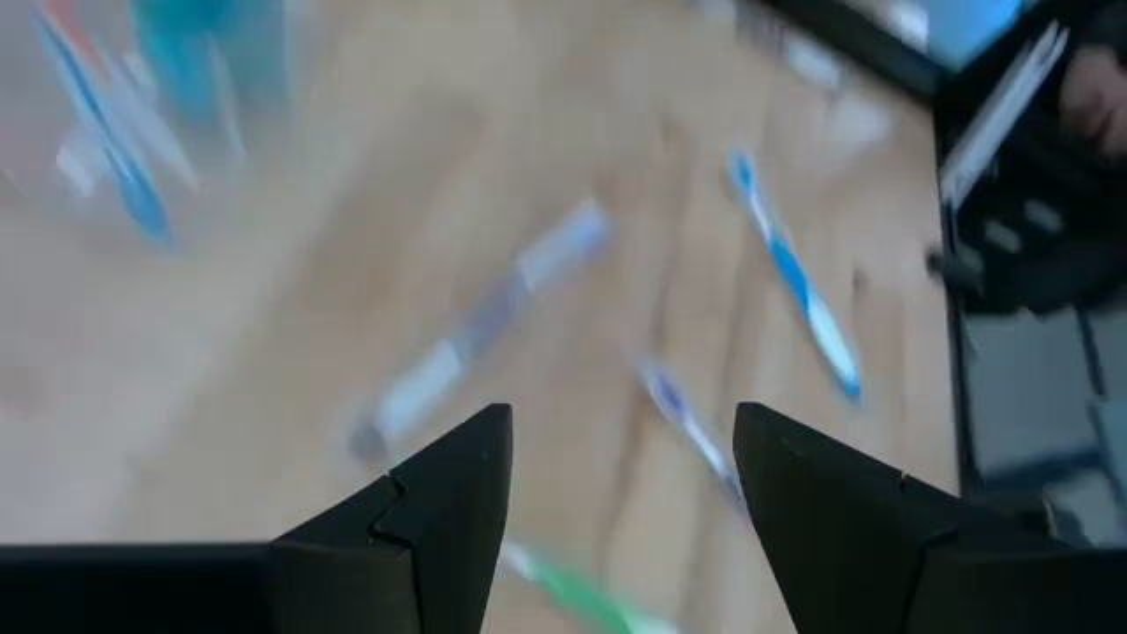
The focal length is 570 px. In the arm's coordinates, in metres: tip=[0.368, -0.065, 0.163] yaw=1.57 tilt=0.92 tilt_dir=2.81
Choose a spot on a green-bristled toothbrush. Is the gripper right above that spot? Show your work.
Green-bristled toothbrush: at (573, 590)
Spot straight below the gripper: (442, 536)
Offset right in the picture ≈ 0.060 m
Offset up in the picture ≈ -0.020 m
Picture right, in the arm's axes = (cos(yaw), sin(yaw)) = (cos(1.57), sin(1.57)) = (0.001, 1.000)
Picture up, in the arm's axes = (-sin(yaw), cos(yaw)) = (-1.000, 0.001)
Move = offset right * picture right + offset up * picture up = 0.060 * (0.001, 1.000) + (-0.020) * (-1.000, 0.001) = (0.020, 0.060) m
Target = tip + move = (0.368, -0.065) + (0.020, 0.060) = (0.388, -0.005) m
Length of the move = sqrt(0.020^2 + 0.060^2) = 0.063 m
Lined up (within 0.02 m)? 0.063 >= 0.02, so no
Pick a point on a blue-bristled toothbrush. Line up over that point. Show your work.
Blue-bristled toothbrush: at (835, 346)
Spot straight below the gripper: (442, 536)
Offset right in the picture ≈ 0.239 m
Offset up in the picture ≈ 0.128 m
Picture right, in the arm's axes = (cos(yaw), sin(yaw)) = (cos(1.57), sin(1.57)) = (0.001, 1.000)
Picture up, in the arm's axes = (-sin(yaw), cos(yaw)) = (-1.000, 0.001)
Move = offset right * picture right + offset up * picture up = 0.239 * (0.001, 1.000) + 0.128 * (-1.000, 0.001) = (-0.128, 0.239) m
Target = tip + move = (0.368, -0.065) + (-0.128, 0.239) = (0.240, 0.174) m
Length of the move = sqrt((-0.128)^2 + 0.239^2) = 0.271 m
Lined up to begin with (within 0.02 m)? 0.271 >= 0.02, so no
